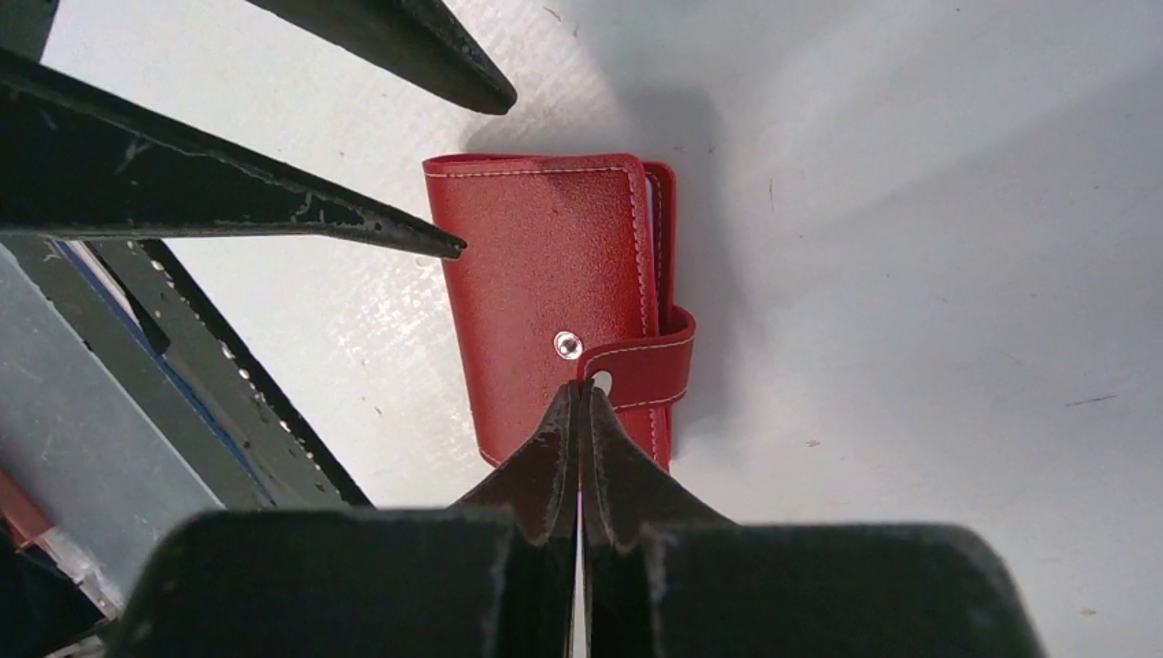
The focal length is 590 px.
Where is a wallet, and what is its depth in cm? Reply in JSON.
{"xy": [558, 280], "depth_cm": 16.4}
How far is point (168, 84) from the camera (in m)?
0.23
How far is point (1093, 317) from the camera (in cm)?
13.3
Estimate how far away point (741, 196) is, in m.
0.16
